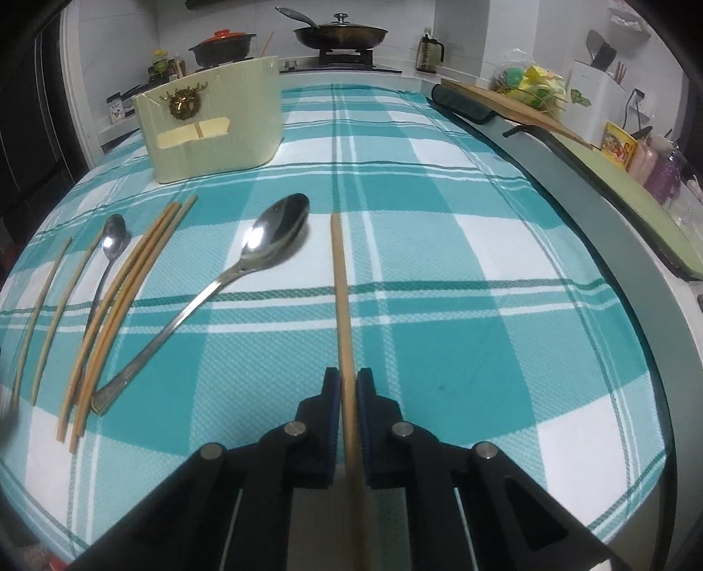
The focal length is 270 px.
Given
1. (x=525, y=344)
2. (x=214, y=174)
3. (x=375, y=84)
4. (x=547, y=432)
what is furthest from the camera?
(x=375, y=84)

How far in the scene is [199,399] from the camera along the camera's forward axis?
4.39 inches

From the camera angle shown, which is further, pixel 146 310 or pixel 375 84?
pixel 375 84

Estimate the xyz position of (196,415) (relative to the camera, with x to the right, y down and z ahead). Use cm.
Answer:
(-7.6, 6.2, 10.6)

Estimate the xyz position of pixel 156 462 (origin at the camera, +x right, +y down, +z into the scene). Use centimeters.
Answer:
(-9.6, 8.5, 8.5)

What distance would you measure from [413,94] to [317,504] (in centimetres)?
81.0

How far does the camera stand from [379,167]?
0.874 feet

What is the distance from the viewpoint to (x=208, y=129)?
0.221 metres

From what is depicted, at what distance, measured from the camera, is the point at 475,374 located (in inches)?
4.94

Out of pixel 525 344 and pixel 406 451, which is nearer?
pixel 406 451

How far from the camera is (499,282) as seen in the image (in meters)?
0.167

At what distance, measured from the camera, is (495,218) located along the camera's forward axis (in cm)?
21.7

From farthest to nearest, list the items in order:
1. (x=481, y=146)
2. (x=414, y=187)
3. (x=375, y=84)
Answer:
(x=375, y=84) > (x=481, y=146) > (x=414, y=187)

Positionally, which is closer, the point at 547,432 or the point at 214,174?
the point at 547,432

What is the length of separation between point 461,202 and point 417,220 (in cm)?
6.1

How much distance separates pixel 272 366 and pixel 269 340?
0.015 metres

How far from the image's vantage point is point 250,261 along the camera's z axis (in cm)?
16.3

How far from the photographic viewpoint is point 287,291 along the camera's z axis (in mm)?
158

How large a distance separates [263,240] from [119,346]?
12.2 centimetres

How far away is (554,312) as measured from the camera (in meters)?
0.152

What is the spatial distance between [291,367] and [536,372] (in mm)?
137

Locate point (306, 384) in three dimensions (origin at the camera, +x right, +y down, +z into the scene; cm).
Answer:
(-2.1, 4.7, 12.2)

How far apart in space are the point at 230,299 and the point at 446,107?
565 millimetres
